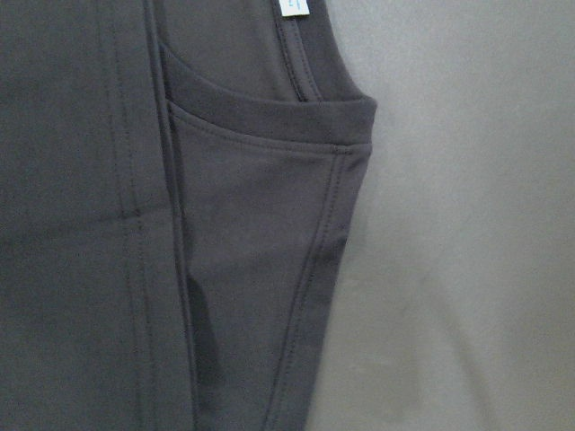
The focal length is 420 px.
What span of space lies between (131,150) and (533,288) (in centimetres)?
18.1

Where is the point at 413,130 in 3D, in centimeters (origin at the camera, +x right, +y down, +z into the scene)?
(5.4, -3.6, 18.1)

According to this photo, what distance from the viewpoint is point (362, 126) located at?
0.585 feet

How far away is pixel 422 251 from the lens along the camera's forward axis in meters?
0.176

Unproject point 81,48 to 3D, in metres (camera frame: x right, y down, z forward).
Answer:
(-0.090, -0.072, 0.180)

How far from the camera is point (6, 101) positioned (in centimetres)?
17.8

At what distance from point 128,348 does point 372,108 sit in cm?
14.4

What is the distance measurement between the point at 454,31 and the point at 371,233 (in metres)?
0.097

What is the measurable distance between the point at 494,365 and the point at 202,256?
13.0cm

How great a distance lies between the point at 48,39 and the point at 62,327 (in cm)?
12.4

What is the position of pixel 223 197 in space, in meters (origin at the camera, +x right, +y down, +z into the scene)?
(-0.028, -0.007, 0.176)

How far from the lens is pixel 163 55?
18.1 centimetres

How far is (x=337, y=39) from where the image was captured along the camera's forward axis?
18.3 centimetres

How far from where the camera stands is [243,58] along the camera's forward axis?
18.1 cm

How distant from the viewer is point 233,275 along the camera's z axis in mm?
173

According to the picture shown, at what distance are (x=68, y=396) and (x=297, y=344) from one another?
0.315 ft

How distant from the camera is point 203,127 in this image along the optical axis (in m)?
0.179

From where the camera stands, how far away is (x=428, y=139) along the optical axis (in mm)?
181
